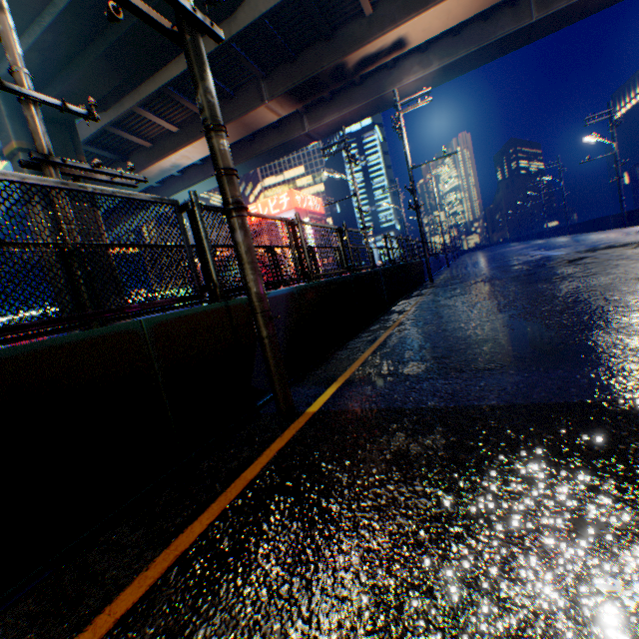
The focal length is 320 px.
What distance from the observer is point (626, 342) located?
326 centimetres

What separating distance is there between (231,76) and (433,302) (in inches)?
731

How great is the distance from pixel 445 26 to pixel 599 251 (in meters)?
13.5

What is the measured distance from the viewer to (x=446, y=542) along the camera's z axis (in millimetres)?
1485

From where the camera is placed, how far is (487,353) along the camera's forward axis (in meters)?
3.91

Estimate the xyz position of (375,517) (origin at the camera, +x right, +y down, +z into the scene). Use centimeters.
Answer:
(31, 108, 174)

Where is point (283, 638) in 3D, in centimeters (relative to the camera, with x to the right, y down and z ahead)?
(-14, 124, 124)

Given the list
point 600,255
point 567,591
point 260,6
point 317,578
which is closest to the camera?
point 567,591

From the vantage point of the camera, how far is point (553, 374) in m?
2.93

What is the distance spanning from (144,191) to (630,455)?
124 ft

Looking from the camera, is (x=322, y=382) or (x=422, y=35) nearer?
(x=322, y=382)

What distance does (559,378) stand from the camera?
283 cm

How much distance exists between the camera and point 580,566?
4.09 ft

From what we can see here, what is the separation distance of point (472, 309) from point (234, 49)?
60.3 feet

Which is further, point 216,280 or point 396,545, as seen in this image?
point 216,280

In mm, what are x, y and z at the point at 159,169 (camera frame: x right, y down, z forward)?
(-12202, -11442, 24328)

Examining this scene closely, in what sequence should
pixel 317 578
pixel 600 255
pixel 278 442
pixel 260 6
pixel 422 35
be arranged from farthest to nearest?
pixel 422 35
pixel 260 6
pixel 600 255
pixel 278 442
pixel 317 578

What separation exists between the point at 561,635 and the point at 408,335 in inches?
195

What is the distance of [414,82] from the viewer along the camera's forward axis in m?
20.7

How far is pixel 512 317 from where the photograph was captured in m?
5.46

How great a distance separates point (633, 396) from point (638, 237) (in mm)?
18697

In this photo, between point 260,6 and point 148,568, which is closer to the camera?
point 148,568

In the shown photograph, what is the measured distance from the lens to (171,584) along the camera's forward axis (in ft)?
5.30
